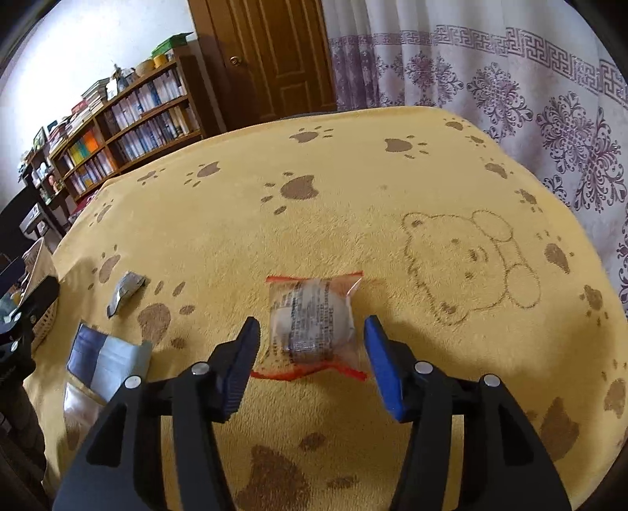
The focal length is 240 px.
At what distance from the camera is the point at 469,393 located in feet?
0.200

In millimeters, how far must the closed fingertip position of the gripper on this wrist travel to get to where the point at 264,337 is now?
32

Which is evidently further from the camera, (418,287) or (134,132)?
(134,132)

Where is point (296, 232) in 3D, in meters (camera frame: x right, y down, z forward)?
(-0.013, -0.021, 0.188)

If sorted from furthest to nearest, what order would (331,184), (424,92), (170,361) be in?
(424,92)
(331,184)
(170,361)

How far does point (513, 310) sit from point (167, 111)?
1749mm

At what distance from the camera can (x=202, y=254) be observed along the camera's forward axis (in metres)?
0.193

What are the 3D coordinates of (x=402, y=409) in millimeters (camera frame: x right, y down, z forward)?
(28, 47, 61)

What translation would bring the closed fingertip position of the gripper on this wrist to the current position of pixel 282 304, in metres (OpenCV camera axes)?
(-0.017, -0.013, -0.004)

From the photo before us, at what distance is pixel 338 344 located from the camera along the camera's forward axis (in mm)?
107

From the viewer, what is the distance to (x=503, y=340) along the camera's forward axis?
102mm

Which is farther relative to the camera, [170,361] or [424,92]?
[424,92]

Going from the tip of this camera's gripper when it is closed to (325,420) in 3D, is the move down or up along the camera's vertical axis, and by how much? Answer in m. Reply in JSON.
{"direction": "down", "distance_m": 0.043}

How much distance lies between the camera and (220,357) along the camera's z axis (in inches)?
3.16

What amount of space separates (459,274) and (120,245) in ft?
1.172

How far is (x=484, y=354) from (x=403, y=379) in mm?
75

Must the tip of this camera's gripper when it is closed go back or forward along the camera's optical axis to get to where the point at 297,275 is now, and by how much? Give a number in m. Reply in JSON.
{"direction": "forward", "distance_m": 0.032}

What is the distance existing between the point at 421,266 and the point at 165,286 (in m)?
0.199

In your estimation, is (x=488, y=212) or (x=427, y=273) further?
(x=488, y=212)

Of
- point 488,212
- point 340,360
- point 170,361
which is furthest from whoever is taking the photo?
point 488,212

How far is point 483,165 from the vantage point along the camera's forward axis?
21.5cm

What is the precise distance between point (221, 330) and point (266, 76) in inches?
62.97

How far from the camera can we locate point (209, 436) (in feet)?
0.154

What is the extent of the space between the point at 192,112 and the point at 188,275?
1462 millimetres

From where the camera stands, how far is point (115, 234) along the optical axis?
0.254 m

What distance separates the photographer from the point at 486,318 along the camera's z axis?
114mm

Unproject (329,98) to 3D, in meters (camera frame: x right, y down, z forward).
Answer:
(0.108, -1.039, 1.311)
